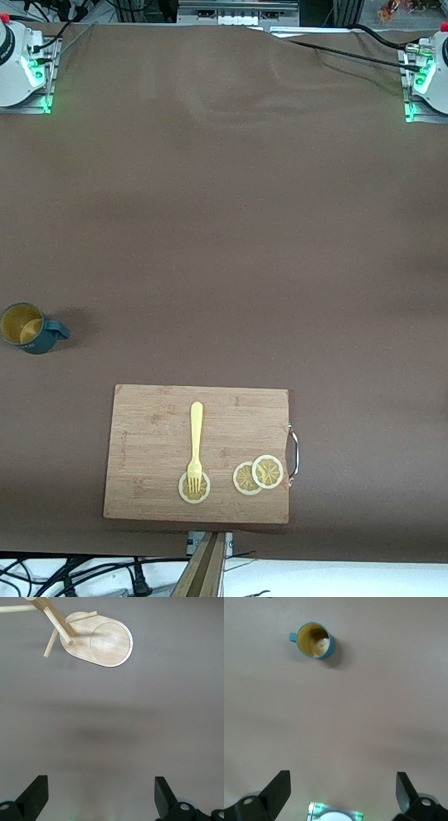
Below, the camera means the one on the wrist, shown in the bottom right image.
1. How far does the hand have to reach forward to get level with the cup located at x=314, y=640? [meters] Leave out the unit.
0.375
